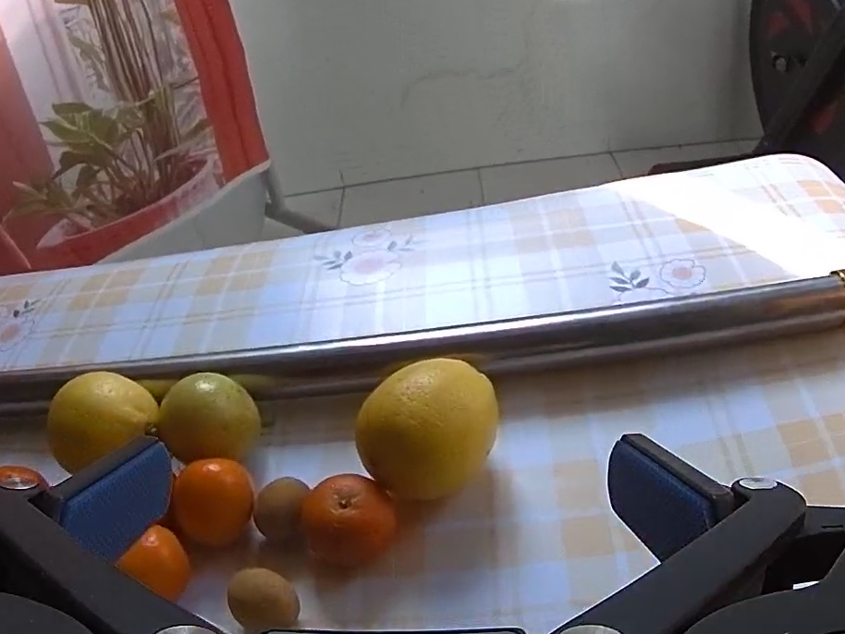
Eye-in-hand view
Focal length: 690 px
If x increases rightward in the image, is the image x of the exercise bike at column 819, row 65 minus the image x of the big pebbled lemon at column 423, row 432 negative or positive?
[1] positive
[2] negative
1
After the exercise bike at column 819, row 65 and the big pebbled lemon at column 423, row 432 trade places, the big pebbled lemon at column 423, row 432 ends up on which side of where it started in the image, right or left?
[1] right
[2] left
1
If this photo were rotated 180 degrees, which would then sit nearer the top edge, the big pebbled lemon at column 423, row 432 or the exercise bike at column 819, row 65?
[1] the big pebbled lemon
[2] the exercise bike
1
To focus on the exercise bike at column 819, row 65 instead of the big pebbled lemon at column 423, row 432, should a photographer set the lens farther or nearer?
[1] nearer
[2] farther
2
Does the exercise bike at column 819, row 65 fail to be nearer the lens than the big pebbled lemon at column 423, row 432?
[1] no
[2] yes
2
